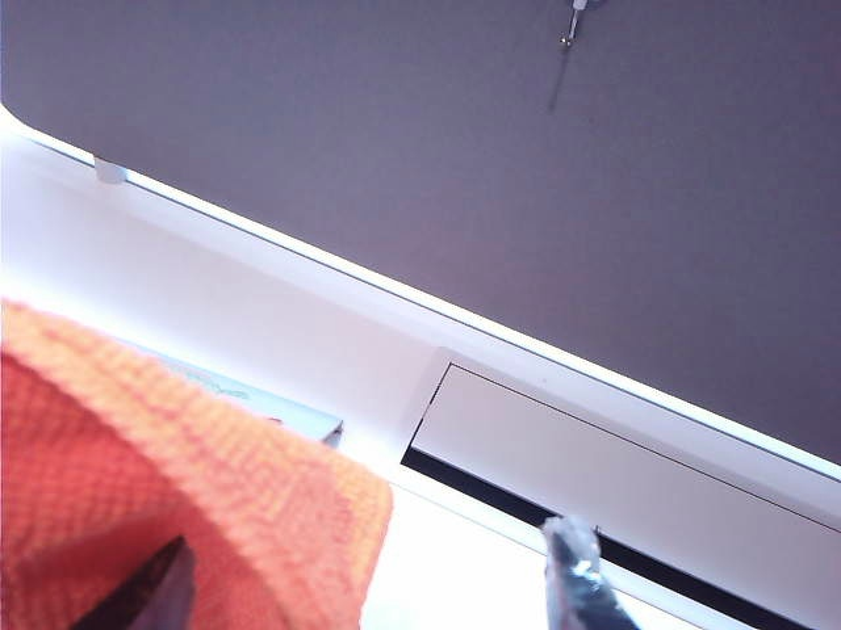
Up/down to aim the fingers at the orange fabric at (158, 500) (camera frame) = up
the orange fabric at (158, 500) left or right of hand = left
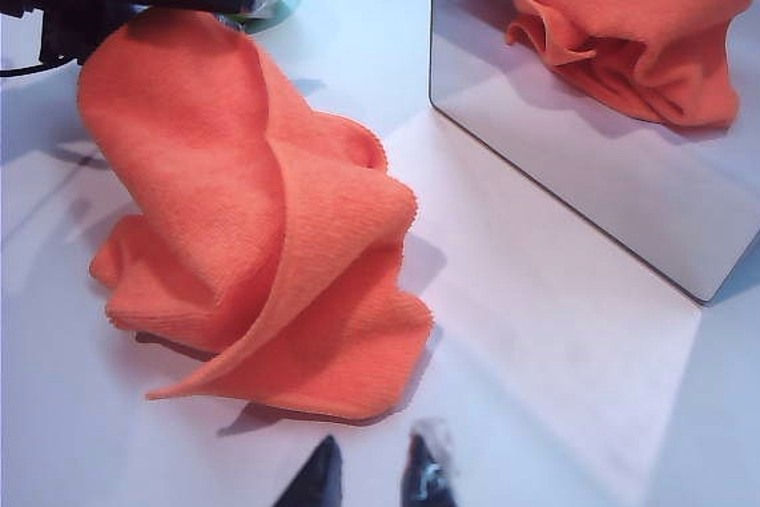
the cloth at (252, 225) left or right of hand = left
